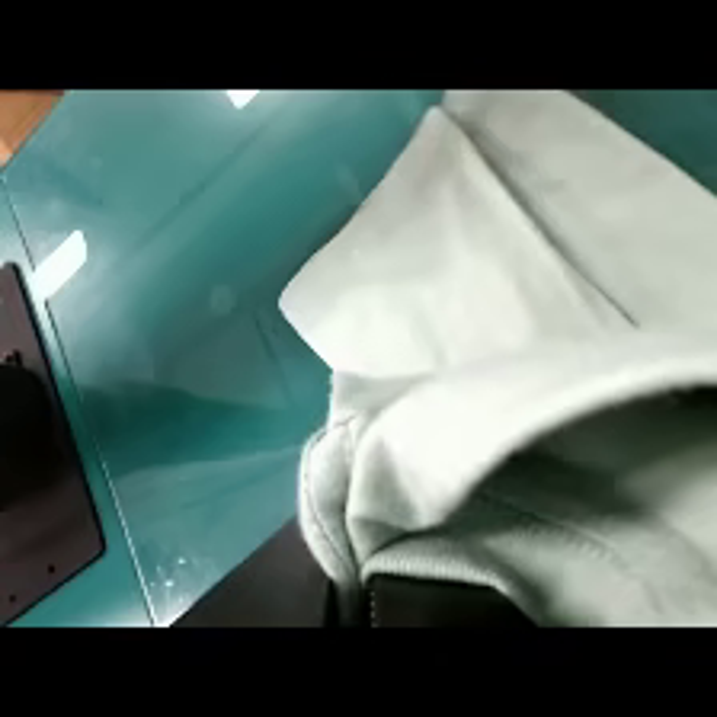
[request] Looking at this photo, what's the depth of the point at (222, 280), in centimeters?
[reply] About 47.5 cm
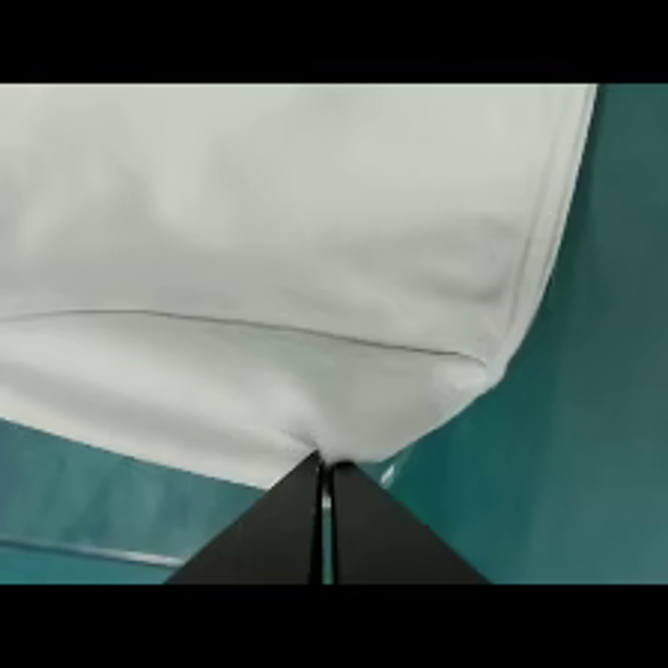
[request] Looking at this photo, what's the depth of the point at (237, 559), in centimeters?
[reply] About 11.1 cm
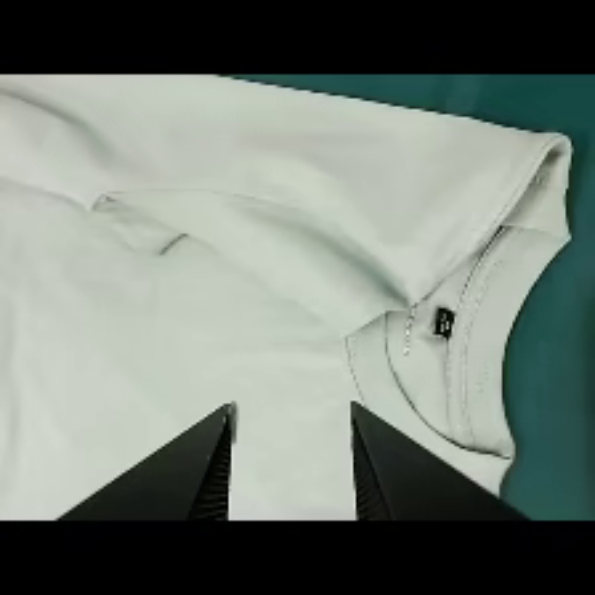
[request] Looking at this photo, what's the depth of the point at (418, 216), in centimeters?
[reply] About 33.3 cm
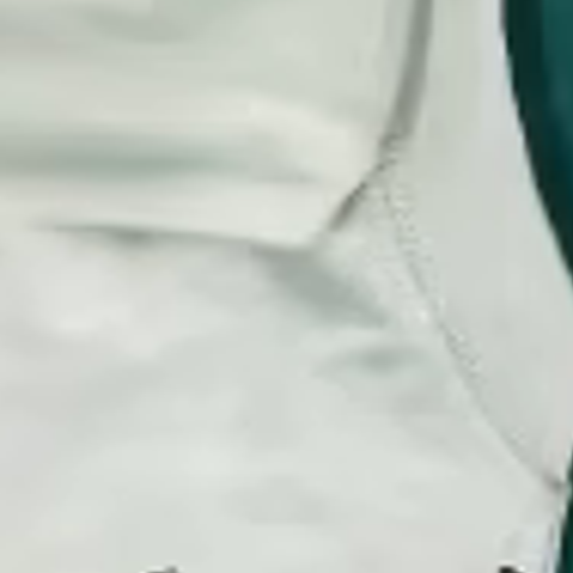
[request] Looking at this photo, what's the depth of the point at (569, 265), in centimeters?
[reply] About 25.7 cm
